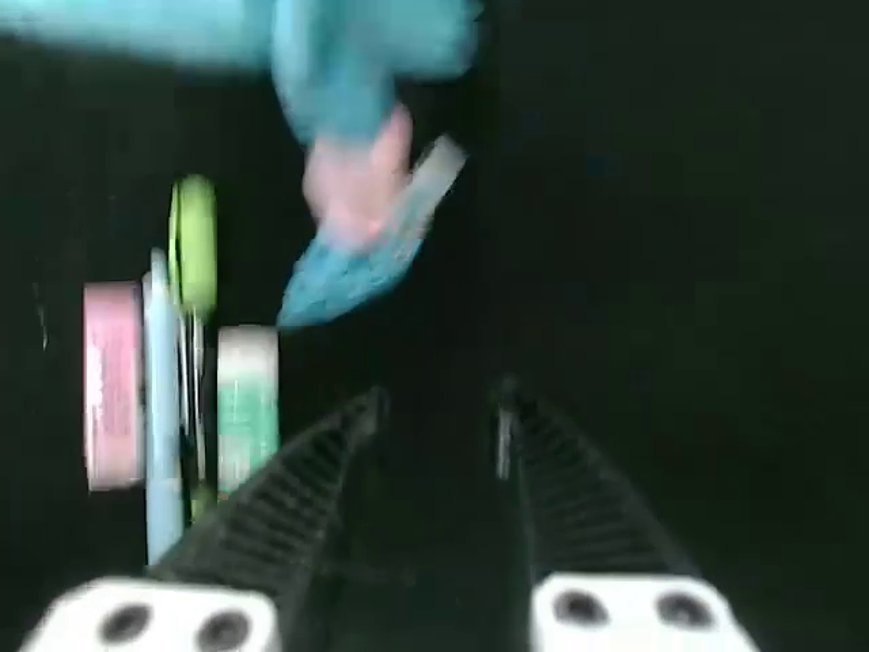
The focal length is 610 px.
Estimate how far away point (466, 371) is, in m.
0.220
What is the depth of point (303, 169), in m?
0.228
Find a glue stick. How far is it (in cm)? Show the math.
Position in the image: (249, 438)
Opposite edges: (217, 412), (277, 412)
Size in the image = 277 - 217 = 60 px
Real size ~ 2.0 cm
Depth = focal length * real size / size in the image = 610 * 2.0 / 60 = 20.3 cm
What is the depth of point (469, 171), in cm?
23.2
